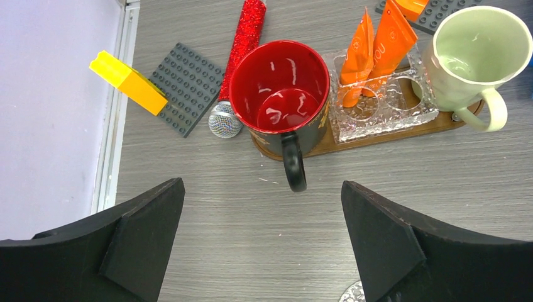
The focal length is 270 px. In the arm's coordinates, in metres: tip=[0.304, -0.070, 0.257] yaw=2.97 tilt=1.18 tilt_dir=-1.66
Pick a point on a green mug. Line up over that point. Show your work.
Green mug: at (471, 53)
Where the gripper would land: (296, 214)
Offset right in the picture: about 0.224 m
Offset up in the picture: about 0.182 m
Picture right, in the arm's axes = (cos(yaw), sin(yaw)) = (cos(2.97), sin(2.97)) = (-0.985, 0.171)
Picture up, in the arm's axes = (-sin(yaw), cos(yaw)) = (-0.171, -0.985)
Move = offset right * picture right + offset up * picture up = 0.224 * (-0.985, 0.171) + 0.182 * (-0.171, -0.985) = (-0.252, -0.141) m
New position = tip + move = (0.304, -0.070) + (-0.252, -0.141) = (0.052, -0.211) m
Length of the move = sqrt((-0.252)^2 + (-0.141)^2) = 0.289 m
Lined up already (within 0.02 m)? 0.289 >= 0.02, so no
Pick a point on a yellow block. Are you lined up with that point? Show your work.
Yellow block: at (129, 82)
Where the gripper would land: (296, 214)
Offset right in the picture: about -0.215 m
Offset up in the picture: about 0.173 m
Picture right, in the arm's axes = (cos(yaw), sin(yaw)) = (cos(2.97), sin(2.97)) = (-0.985, 0.171)
Picture up, in the arm's axes = (-sin(yaw), cos(yaw)) = (-0.171, -0.985)
Move = offset right * picture right + offset up * picture up = -0.215 * (-0.985, 0.171) + 0.173 * (-0.171, -0.985) = (0.182, -0.207) m
New position = tip + move = (0.304, -0.070) + (0.182, -0.207) = (0.486, -0.277) m
Length of the move = sqrt(0.182^2 + (-0.207)^2) = 0.276 m
Lined up (within 0.02 m)? 0.276 >= 0.02, so no
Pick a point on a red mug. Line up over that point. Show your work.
Red mug: at (280, 88)
Where the gripper would land: (296, 214)
Offset right in the picture: about -0.012 m
Offset up in the picture: about 0.164 m
Picture right, in the arm's axes = (cos(yaw), sin(yaw)) = (cos(2.97), sin(2.97)) = (-0.985, 0.171)
Picture up, in the arm's axes = (-sin(yaw), cos(yaw)) = (-0.171, -0.985)
Move = offset right * picture right + offset up * picture up = -0.012 * (-0.985, 0.171) + 0.164 * (-0.171, -0.985) = (-0.016, -0.164) m
New position = tip + move = (0.304, -0.070) + (-0.016, -0.164) = (0.288, -0.234) m
Length of the move = sqrt((-0.016)^2 + (-0.164)^2) = 0.165 m
Lined up already (within 0.02 m)? 0.165 >= 0.02, so no
